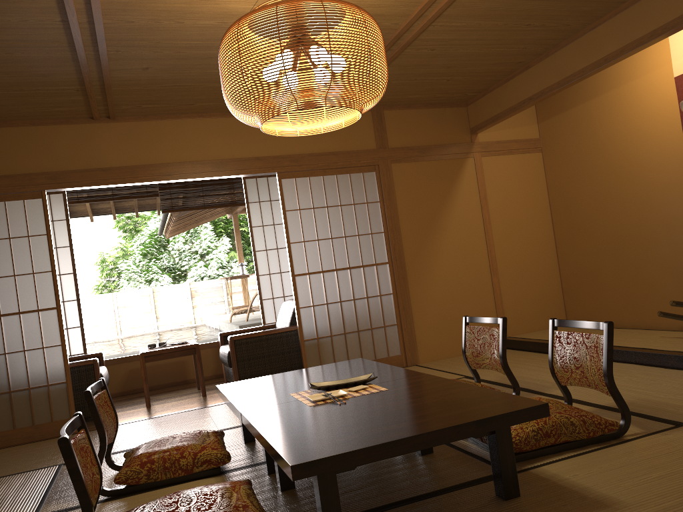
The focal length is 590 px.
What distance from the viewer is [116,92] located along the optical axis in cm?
434

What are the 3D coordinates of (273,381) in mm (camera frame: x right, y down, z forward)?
(-415, 691, 3587)

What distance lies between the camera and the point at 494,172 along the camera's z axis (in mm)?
6037

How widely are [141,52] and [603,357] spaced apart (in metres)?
3.20

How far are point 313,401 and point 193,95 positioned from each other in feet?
9.51

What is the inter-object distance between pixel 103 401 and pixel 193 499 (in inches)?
50.4

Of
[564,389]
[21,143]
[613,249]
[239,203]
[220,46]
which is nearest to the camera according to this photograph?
[220,46]

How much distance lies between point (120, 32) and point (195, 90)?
1.14 m

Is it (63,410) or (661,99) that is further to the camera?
(63,410)

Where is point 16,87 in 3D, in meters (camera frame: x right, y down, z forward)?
(-2.19, -1.22, 3.99)

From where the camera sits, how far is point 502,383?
169 inches

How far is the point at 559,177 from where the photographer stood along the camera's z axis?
603cm

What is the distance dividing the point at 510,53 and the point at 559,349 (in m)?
2.64

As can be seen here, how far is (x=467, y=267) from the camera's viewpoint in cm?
587

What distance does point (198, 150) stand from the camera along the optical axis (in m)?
5.09

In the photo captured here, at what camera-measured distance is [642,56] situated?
4911mm

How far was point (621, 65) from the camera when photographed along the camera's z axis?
512cm

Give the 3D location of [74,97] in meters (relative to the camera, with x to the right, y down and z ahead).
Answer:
(-1.95, -1.25, 4.31)

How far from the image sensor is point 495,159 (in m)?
6.05

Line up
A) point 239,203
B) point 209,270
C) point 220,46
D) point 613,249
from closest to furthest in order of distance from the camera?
1. point 220,46
2. point 613,249
3. point 239,203
4. point 209,270

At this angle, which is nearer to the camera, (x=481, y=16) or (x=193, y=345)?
(x=481, y=16)

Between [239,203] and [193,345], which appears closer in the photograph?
[193,345]

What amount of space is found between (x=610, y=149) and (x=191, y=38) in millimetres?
3793
